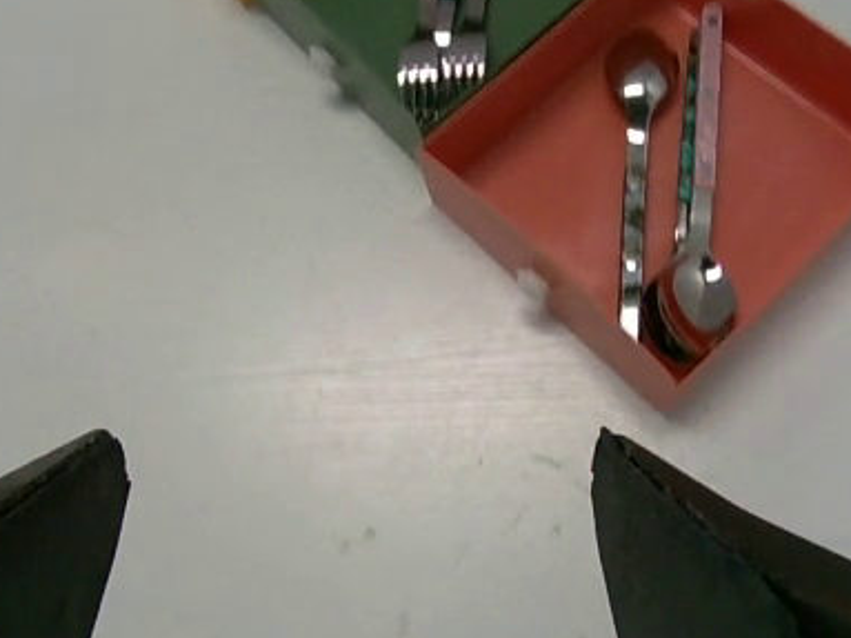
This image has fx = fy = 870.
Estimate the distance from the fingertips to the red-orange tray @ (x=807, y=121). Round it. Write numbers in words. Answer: seventeen inches
